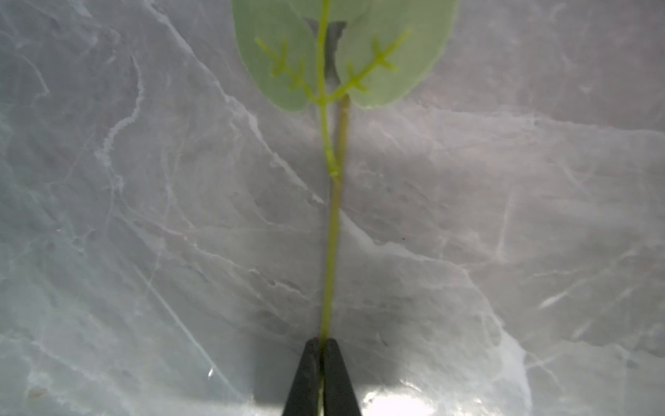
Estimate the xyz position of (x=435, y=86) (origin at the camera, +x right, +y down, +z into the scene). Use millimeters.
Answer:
(34, -37, 83)

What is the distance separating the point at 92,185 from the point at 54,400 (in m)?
0.076

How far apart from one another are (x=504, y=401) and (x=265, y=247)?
96mm

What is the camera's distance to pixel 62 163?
0.270 feet

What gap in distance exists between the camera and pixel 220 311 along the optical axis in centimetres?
8.4

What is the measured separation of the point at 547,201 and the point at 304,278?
0.277 ft

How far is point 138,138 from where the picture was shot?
8.3 cm

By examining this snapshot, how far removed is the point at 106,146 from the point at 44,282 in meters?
0.051

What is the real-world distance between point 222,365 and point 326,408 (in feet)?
0.138

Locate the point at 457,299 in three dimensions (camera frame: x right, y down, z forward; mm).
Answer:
(42, 29, 85)

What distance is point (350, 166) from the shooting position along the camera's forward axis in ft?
0.275

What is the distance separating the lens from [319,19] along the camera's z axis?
8.1cm

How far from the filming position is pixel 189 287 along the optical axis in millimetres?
84

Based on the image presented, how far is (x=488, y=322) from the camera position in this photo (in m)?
0.085

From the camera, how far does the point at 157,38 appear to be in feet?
0.269

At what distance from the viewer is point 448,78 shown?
8.3 cm

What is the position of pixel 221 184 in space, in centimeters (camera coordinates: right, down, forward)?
(-3.8, -0.7, 8.4)

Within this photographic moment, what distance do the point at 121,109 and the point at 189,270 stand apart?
0.057 m
